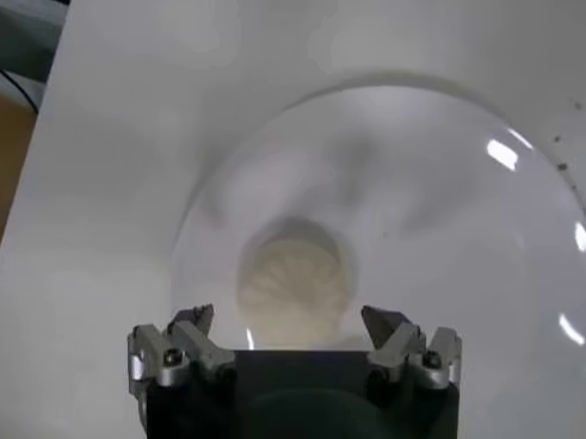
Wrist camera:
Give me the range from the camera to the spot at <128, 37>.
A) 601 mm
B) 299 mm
B

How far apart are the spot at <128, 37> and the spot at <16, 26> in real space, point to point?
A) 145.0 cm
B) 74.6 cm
B

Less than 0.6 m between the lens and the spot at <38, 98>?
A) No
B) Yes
A

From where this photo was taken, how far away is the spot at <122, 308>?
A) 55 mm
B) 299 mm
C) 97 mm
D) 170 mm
B

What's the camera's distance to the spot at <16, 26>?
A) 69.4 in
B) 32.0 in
B

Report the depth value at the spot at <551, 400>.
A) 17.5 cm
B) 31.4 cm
B

